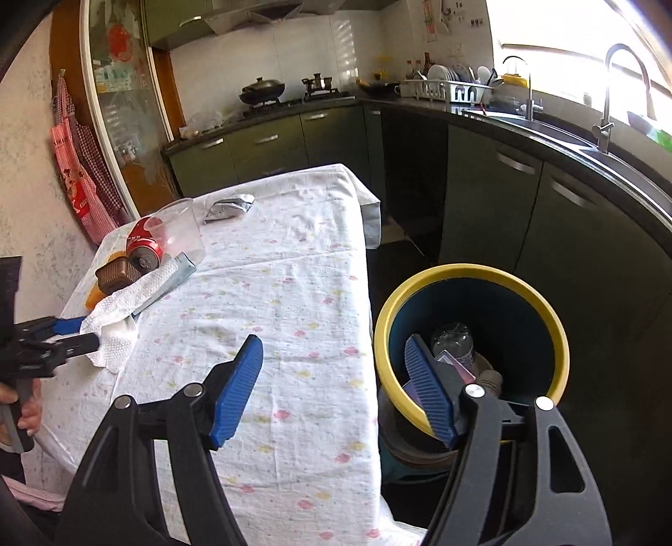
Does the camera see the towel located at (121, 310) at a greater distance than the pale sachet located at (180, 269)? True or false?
false
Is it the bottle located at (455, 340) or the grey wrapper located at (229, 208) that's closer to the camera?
Looking at the bottle located at (455, 340) and the grey wrapper located at (229, 208), what sits nearer the lens is the bottle.
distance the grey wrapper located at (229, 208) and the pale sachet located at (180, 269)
The real-world distance between the grey wrapper located at (229, 208) and the pale sachet located at (180, 269) is approximately 16.2 cm.
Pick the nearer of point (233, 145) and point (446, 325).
Between point (446, 325) and point (233, 145), the nearer to the camera turns out to be point (446, 325).
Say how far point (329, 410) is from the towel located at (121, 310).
The distance of point (329, 410) from the towel located at (121, 310) is about 25.5 cm.
